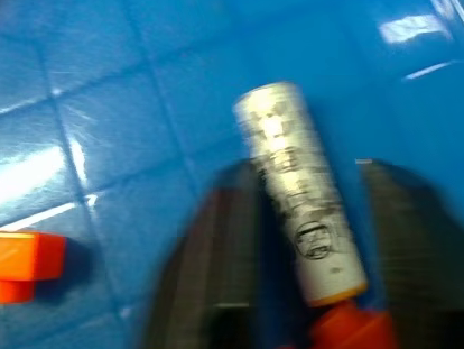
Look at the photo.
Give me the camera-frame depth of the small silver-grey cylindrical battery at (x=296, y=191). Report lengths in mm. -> Around 97 millimeters.
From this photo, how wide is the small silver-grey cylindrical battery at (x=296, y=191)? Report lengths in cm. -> Around 1.4 centimeters.
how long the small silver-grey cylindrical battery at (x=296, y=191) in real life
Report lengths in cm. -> Around 5.1 centimeters.
